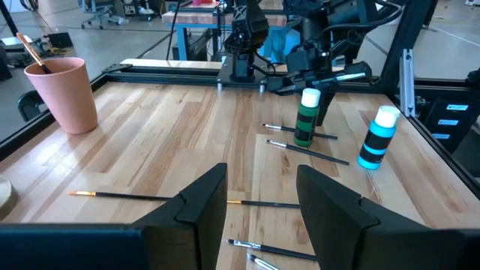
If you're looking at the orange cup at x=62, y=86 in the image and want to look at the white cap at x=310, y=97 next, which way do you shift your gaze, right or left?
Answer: right
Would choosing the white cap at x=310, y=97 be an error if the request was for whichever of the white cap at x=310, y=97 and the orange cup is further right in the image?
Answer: no
